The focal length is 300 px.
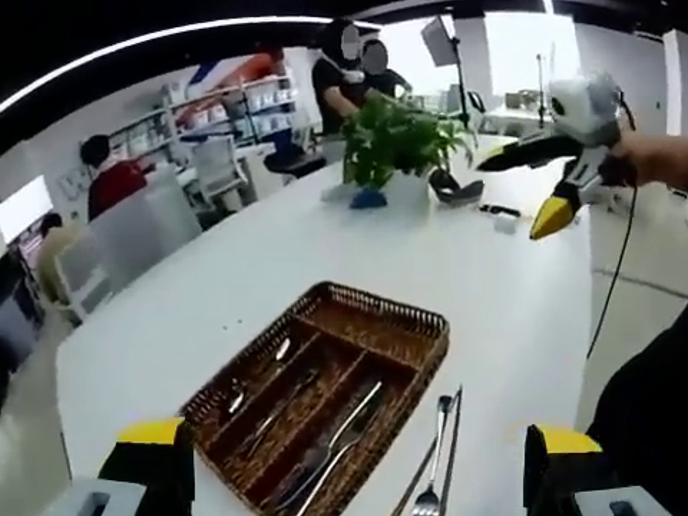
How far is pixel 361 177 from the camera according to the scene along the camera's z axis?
79.7 centimetres

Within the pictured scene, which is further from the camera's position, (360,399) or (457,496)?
(360,399)

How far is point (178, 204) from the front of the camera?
109.0 cm

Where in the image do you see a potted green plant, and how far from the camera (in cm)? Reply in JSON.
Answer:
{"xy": [396, 139], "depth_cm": 69.7}

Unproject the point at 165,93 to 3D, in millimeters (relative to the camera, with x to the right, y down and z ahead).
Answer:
(-2664, -2468, 3425)

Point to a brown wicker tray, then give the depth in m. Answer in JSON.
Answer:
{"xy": [381, 307], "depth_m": 0.481}

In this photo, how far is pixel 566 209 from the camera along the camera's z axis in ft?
0.699

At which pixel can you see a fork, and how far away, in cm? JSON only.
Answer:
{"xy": [430, 483], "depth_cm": 25.7}

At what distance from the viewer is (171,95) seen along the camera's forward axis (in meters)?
3.488

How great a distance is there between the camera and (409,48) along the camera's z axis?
4.436 meters

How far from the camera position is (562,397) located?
29.4 cm

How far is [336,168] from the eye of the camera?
1.394 m

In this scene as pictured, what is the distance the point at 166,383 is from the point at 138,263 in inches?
29.34

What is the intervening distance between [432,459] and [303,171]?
1.826 metres

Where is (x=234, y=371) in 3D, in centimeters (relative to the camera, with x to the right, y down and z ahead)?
(-17.0, 17.1, 41.8)

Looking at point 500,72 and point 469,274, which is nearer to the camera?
point 469,274

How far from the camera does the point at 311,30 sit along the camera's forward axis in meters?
4.601

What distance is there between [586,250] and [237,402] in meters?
0.774

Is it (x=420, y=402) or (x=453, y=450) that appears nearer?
(x=453, y=450)

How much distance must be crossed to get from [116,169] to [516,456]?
228.5 cm
